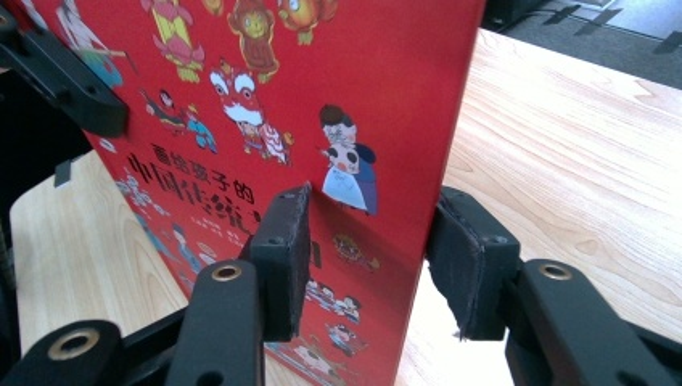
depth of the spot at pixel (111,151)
Around 7 inches.
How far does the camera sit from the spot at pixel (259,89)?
Around 3 inches.
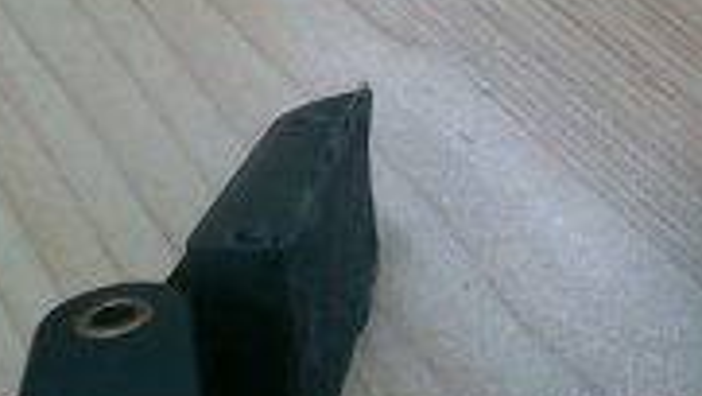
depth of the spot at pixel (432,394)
Around 4 inches.
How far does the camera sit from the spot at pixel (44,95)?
Around 5 inches.
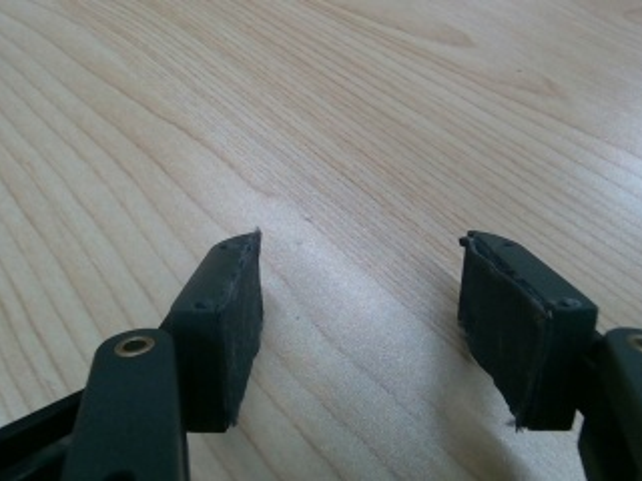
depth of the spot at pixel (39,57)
Around 6 inches.
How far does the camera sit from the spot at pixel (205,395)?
Around 3 inches.
